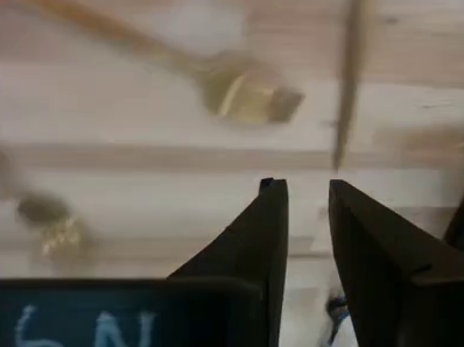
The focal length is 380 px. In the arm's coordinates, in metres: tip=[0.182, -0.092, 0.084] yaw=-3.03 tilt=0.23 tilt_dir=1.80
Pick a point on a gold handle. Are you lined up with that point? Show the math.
Gold handle: pixel (352, 44)
Going straight down, the gripper lands at: (296, 66)
Error right in the image ~ 0.026 m
Error up in the image ~ 0.010 m
Image right, in the arm's axes = (cos(yaw), sin(yaw)) = (cos(-3.03), sin(-3.03)) = (-0.994, -0.111)
Image up, in the arm's axes = (-sin(yaw), cos(yaw)) = (0.111, -0.994)
Move = error right * image right + error up * image up = 0.026 * (-0.994, -0.111) + 0.010 * (0.111, -0.994) = (-0.025, -0.013) m
Goal = tip + move = (0.182, -0.092) + (-0.025, -0.013) = (0.157, -0.105) m
Length of the move = sqrt((-0.025)**2 + (-0.013)**2) = 0.028 m
Lined up (within 0.02 m)? 0.028 >= 0.02, so no
